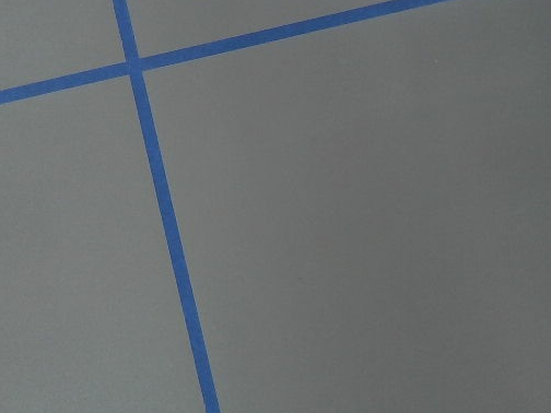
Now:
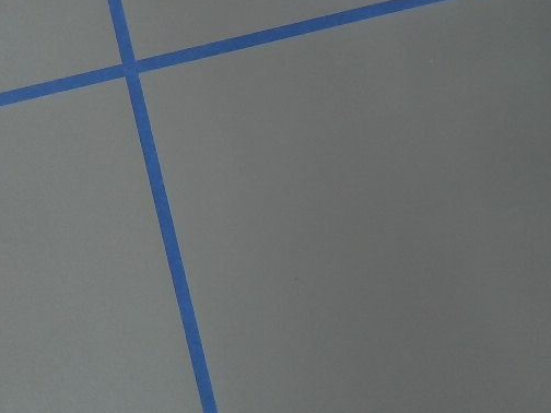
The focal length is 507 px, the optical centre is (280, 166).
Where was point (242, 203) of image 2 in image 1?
[245, 203]
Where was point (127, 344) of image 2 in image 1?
[129, 343]
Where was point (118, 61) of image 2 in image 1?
[122, 59]
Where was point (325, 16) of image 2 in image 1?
[330, 15]
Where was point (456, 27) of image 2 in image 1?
[461, 27]
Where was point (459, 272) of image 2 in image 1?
[463, 273]
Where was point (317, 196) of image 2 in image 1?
[321, 195]
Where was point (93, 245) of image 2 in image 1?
[96, 243]
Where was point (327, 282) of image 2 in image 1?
[330, 282]
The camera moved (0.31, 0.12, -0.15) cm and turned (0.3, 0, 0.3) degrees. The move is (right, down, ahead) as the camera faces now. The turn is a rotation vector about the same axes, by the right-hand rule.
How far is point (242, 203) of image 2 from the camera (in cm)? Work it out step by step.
Match in image 1: (245, 203)
Lens distortion: small
Corrected for the turn = (245, 203) rotated by (-0.3, 0, -0.3) degrees = (245, 206)
Disparity in x = 245 − 242 = 3 px, too small to triangulate
Estimated depth ≈ 37.8 cm
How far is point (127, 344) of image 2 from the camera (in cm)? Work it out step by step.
Match in image 1: (129, 343)
Lens distortion: small
Corrected for the turn = (129, 343) rotated by (-0.3, 0, -0.3) degrees = (130, 347)
Disparity in x = 130 − 127 = 3 px, too small to triangulate
Estimated depth ≈ 37.1 cm
